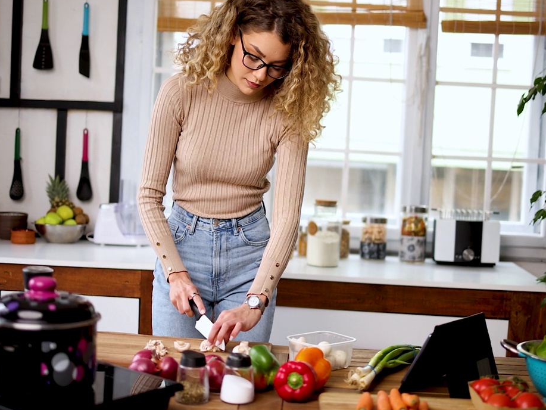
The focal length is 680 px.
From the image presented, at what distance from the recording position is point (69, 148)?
11.2ft

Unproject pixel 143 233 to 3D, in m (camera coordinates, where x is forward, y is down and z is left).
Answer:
(3.24, 0.13, 0.62)

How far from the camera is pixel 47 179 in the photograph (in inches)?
135

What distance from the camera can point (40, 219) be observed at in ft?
10.6

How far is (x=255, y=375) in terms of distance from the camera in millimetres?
1375

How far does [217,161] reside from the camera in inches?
78.7

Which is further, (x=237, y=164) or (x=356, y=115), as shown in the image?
(x=356, y=115)

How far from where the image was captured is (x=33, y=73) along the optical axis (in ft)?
11.2

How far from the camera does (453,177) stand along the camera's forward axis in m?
3.41

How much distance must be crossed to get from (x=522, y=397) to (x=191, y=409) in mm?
608

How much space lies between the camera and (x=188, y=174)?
79.1 inches

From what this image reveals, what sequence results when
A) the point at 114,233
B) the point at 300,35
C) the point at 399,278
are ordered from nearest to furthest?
1. the point at 300,35
2. the point at 399,278
3. the point at 114,233

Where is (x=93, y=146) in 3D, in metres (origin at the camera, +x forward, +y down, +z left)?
(3.41, -0.29, 0.90)

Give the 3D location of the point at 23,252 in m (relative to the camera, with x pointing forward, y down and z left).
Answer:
(2.87, 0.20, 1.05)

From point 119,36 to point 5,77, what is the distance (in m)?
0.61

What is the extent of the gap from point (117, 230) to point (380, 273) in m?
1.25

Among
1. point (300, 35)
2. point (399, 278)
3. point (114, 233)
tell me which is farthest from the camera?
point (114, 233)

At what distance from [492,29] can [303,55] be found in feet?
5.83

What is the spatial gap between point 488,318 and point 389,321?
0.40 meters

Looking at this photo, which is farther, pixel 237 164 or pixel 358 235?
pixel 358 235

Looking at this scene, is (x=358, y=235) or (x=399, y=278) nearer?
(x=399, y=278)

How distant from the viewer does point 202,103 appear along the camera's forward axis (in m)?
2.00

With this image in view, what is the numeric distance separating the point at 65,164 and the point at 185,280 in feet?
5.82
